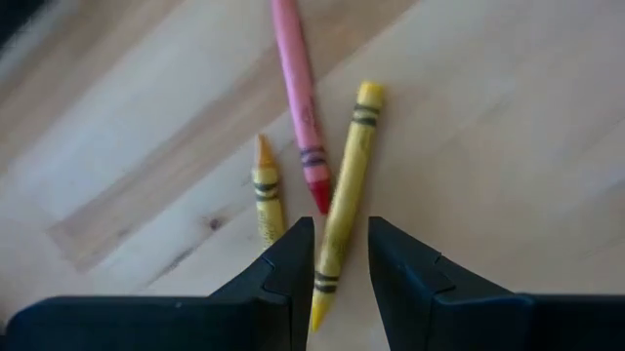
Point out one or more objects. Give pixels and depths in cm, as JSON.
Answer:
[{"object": "short orange crayon", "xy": [264, 190], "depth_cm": 11.7}, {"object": "pink crayon", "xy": [300, 107], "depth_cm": 11.1}, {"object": "yellow crayon", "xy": [344, 199], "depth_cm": 11.2}]

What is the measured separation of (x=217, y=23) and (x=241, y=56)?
0.051ft

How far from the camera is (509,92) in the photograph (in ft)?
0.347

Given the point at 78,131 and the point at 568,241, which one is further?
the point at 78,131

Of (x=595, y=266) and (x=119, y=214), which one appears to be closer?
(x=595, y=266)

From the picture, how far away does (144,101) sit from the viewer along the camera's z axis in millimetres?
124

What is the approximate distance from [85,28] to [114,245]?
3.49 inches

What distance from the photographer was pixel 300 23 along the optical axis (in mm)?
114

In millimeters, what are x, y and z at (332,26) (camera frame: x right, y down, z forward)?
(6, -54, 112)

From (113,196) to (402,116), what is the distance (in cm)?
11.9

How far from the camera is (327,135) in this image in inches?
4.54

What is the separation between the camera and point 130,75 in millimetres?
124

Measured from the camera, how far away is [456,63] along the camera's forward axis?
107mm

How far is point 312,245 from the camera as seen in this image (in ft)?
0.280

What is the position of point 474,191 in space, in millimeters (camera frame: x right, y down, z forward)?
(56, 5, 110)

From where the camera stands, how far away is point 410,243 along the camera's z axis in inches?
3.29

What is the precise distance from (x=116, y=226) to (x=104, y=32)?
0.078 m

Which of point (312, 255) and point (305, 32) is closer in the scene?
point (312, 255)
